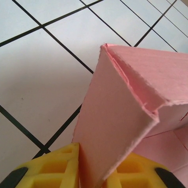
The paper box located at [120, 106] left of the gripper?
no

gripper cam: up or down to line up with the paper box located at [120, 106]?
up

